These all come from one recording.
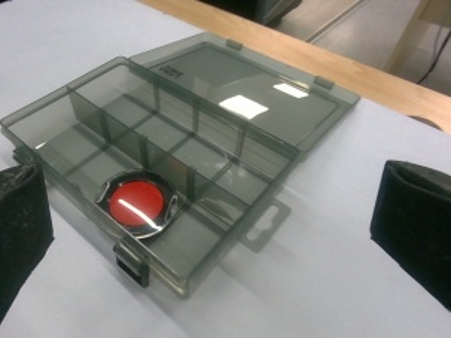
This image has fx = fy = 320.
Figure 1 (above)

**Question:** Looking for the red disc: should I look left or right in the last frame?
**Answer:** Left.

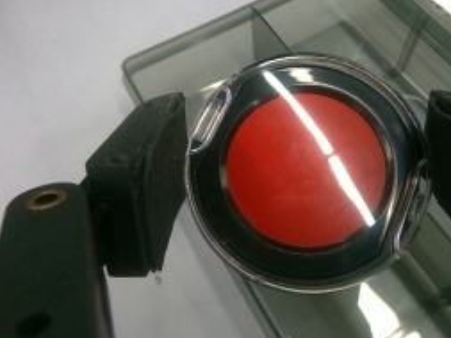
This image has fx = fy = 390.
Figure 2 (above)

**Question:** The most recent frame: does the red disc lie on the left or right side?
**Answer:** Right.

